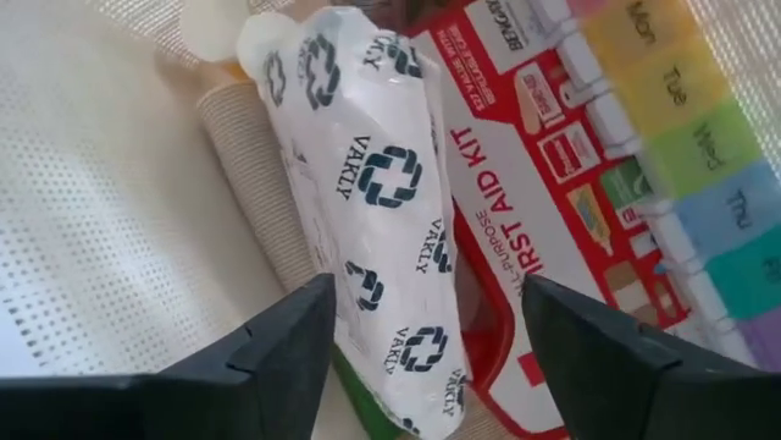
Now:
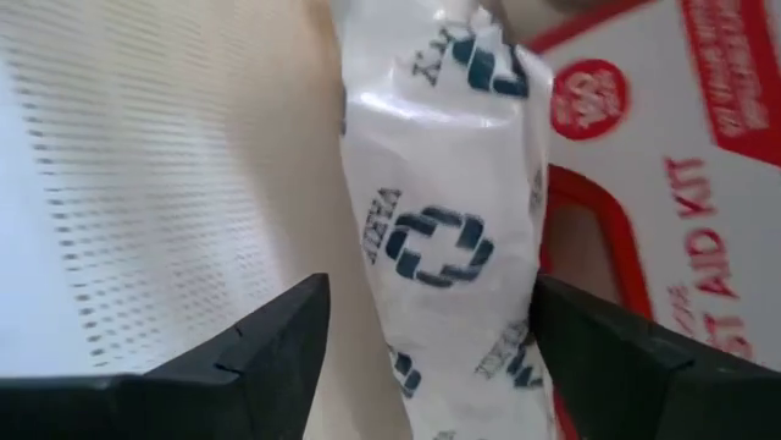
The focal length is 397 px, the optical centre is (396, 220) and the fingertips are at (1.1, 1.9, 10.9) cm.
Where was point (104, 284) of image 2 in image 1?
[32, 300]
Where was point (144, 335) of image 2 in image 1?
[77, 341]
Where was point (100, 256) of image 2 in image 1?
[22, 276]
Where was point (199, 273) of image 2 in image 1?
[113, 287]
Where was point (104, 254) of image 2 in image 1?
[25, 275]
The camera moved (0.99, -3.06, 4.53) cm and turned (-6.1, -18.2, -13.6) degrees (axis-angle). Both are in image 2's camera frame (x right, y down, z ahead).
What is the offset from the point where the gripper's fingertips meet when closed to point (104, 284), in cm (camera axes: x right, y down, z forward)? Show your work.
Same point in image 1: (32, 300)
Lens distortion: small
Without the rotation = (32, 300) rotated by (6.1, 18.2, 13.6) degrees = (215, 189)
Shift in x = 215 - 104 = 111 px
Pixels from centre = 215 - 396 = -181 px
Depth = (focal length · move right - pixels from centre · move ahead) / shift = (397 · 0.99 - (-181) · 4.53) / 111 = (393.03 - (-819.93)) / 111 = 1212.96 / 111 = 10.9 cm
Right of the camera = (x - centre x) · depth / focal length = (104 - 396) · 10.9 / 397 = -8.0 cm
Down from the camera = (y - centre y) · depth / focal length = (284 - 220) · 10.9 / 397 = 1.8 cm
Offset = (right, down, depth) - fingertips = (-8.0, 1.8, 10.9) - (1.1, 1.9, 10.9) = (-9.1, -0.1, 0.0) cm
Would the fingertips close on that exact spot? no
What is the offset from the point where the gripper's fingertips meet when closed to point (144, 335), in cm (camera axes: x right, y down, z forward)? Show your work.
Same point in image 1: (77, 341)
Lens distortion: small
Without the rotation = (77, 341) rotated by (6.1, 18.2, 13.6) degrees = (239, 230)
Shift in y = 230 - 335 = -105 px
Pixels from centre = 230 - 220 = 10 px
Depth = (focal length · move down - pixels from centre · move ahead) / shift = (397 · (-3.06) - 10 · 4.53) / (-105) = (-1214.82 - 45.3) / (-105) = -1260.12 / (-105) = 12.0 cm
Right of the camera = (x - centre x) · depth / focal length = (144 - 396) · 12.0 / 397 = -7.6 cm
Down from the camera = (y - centre y) · depth / focal length = (335 - 220) · 12.0 / 397 = 3.5 cm
Offset = (right, down, depth) - fingertips = (-7.6, 3.5, 12.0) - (1.1, 1.9, 10.9) = (-8.7, 1.6, 1.1) cm
Would the fingertips close on that exact spot? no
